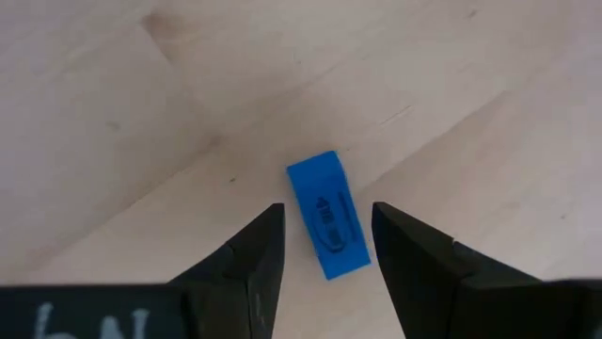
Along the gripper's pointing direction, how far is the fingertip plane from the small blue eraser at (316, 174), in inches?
0.4

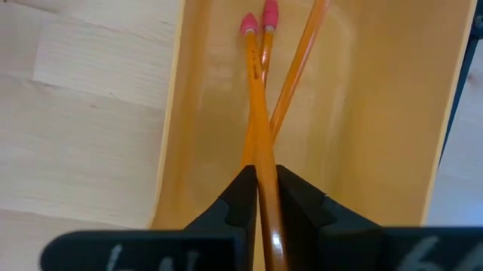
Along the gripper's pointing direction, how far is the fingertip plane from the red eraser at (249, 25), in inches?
3.3

